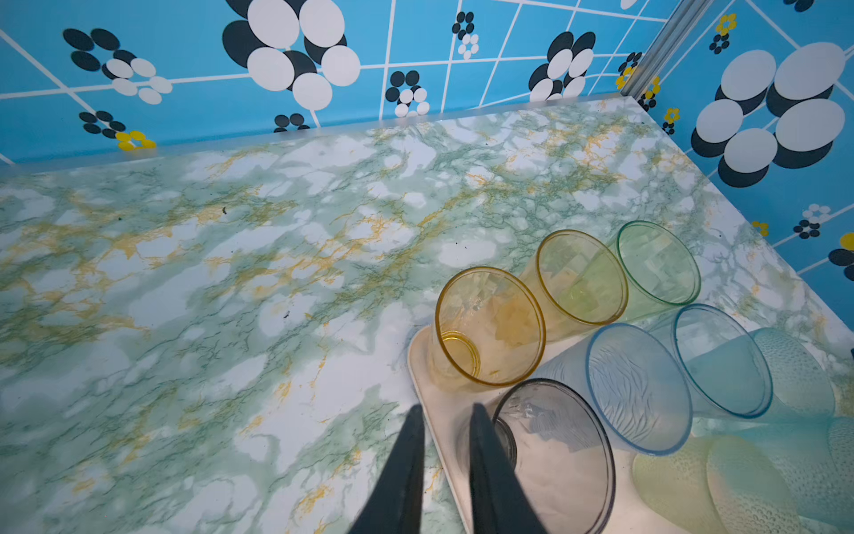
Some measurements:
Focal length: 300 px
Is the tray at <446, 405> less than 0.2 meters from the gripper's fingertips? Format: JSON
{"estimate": false}
